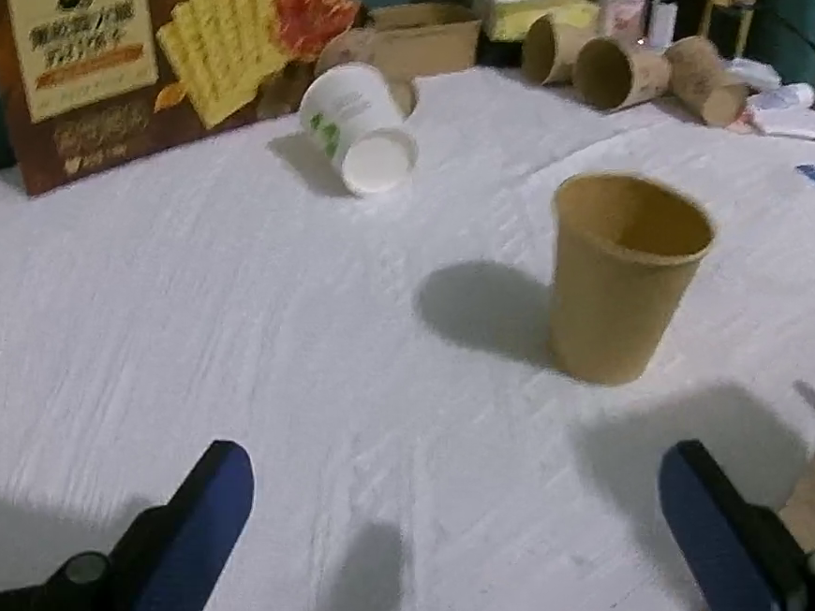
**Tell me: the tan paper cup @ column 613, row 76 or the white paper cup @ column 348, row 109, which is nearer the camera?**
The white paper cup is closer to the camera.

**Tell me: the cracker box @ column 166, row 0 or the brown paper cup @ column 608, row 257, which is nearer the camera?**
The brown paper cup is closer to the camera.

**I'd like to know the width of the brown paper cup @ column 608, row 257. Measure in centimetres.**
Best guess: 5.8 cm.

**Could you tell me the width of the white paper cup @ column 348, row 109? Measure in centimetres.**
The white paper cup @ column 348, row 109: about 6.0 cm.

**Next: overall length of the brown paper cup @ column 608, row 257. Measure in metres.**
around 0.098 m

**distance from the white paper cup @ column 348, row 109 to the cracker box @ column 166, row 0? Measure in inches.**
My estimate is 7.6 in.

